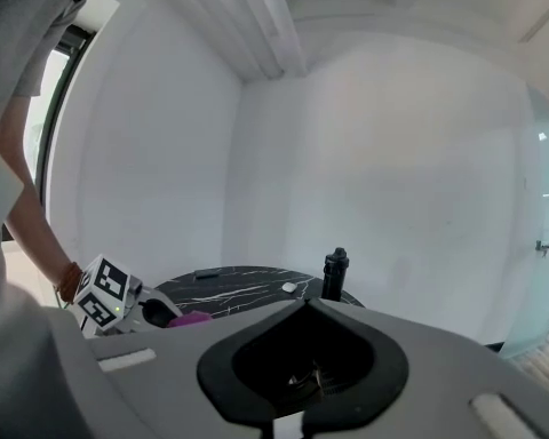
[request] distance from camera to the table at pixel (243, 285)? Use a full sentence.
[reply] Seen from the camera, the table at pixel (243, 285) lies at a depth of 713 mm.
[request] Compute the depth of the spot at (225, 273) in camera coordinates. Use a full sentence.
[reply] In this image, the depth of the spot at (225, 273) is roughly 806 mm.
[request] The spot at (315, 167) and the spot at (229, 125): which one is nearer to the camera? Use a full sentence.
[reply] Looking at the spot at (315, 167) and the spot at (229, 125), what sits nearer the lens is the spot at (315, 167).
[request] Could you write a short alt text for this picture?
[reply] A wide-angle view from a gripper of a dark marbled table in a white-walled room, with a person's arm at the left.
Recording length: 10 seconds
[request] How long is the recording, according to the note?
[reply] 10 seconds
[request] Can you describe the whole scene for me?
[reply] A wide-angle camera looks past a grey and black gripper toward a dark table with white veining, with a few small items and a black upright object on it. At the left, a person's arm with a reddish-brown wristband is next to a white device carrying black-and-white square markers. Plain white walls fill most of the background.
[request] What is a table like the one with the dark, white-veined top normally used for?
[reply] It is normally used for holding things at a handy height, such as food, drinks or work items.
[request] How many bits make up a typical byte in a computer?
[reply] Eight bits
